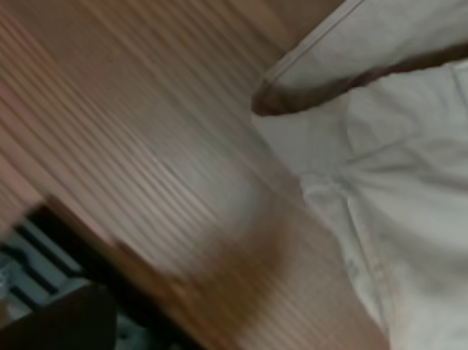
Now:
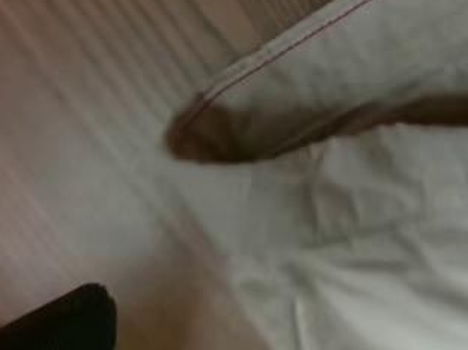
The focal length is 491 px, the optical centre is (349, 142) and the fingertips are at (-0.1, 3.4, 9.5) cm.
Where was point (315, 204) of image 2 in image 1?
[349, 134]
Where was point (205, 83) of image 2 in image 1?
[266, 74]
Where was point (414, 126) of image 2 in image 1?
[401, 73]
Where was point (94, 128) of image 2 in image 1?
[199, 117]
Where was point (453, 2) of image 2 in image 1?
out of view
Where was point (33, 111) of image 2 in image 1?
[160, 113]
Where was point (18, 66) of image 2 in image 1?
[147, 84]
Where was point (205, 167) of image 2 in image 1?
[279, 117]
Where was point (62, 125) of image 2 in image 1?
[179, 119]
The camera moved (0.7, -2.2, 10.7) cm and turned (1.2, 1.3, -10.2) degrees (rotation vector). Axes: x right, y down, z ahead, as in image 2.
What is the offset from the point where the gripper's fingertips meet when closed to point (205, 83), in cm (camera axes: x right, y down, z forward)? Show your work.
Same point in image 1: (266, 74)
Lens distortion: small
With the camera's turn undone = (266, 74) rotated by (-1.2, -1.3, 10.2) degrees = (267, 70)
Parallax in x = 267 − 205 = 62 px
Pixels from centre = 267 − 349 = -82 px
Depth = (focal length × move right − pixels from centre × move ahead) ÷ parallax = (491 × 0.7 − (-82) × 10.7) ÷ 62 = (343.7 − (-877.4)) ÷ 62 = 1221.1 ÷ 62 = 19.7 cm
Right of the camera = (x − centre x) × depth ÷ focal length = (205 − 349) × 19.7 ÷ 491 = -5.8 cm
Down from the camera = (y − centre y) × depth ÷ focal length = (83 − 142) × 19.7 ÷ 491 = -2.4 cm
From the fingertips = (right, down, depth) − fingertips = (-5.8, -2.4, 19.7) − (-0.1, 3.4, 9.5) = (-5.7, -5.8, 10.2) cm
Between the fingers? no
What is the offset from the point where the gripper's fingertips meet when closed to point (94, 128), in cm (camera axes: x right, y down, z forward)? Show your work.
Same point in image 1: (199, 117)
Lens distortion: small
With the camera's turn undone = (199, 117) rotated by (-1.2, -1.3, 10.2) degrees = (193, 100)
Parallax in x = 193 − 94 = 99 px
Pixels from centre = 193 − 349 = -156 px
Depth = (focal length × move right − pixels from centre × move ahead) ÷ parallax = (491 × 0.7 − (-156) × 10.7) ÷ 99 = (343.7 − (-1669.2)) ÷ 99 = 2012.9 ÷ 99 = 20.3 cm
Right of the camera ≈ -10.7 cm
Down from the camera ≈ -0.6 cm
From the fingertips = (right, down, depth) − fingertips = (-10.7, -0.6, 20.3) − (-0.1, 3.4, 9.5) = (-10.6, -4.0, 10.8) cm
Between the fingers? no
